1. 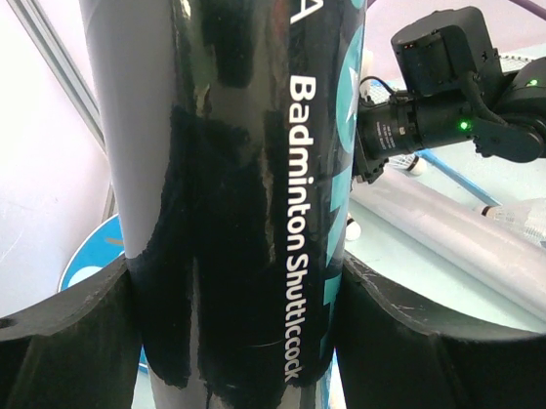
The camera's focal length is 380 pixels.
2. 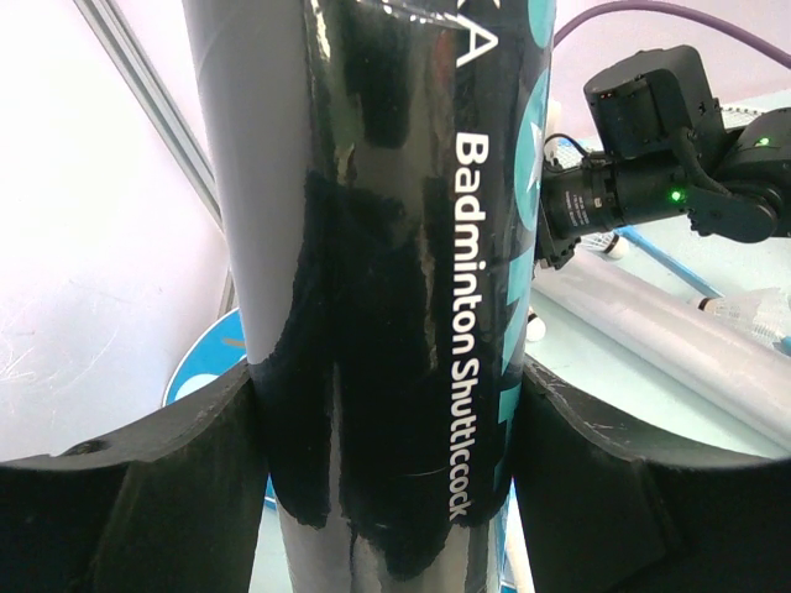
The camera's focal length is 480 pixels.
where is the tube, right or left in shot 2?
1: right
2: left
1
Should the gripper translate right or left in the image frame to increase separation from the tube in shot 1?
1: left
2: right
1
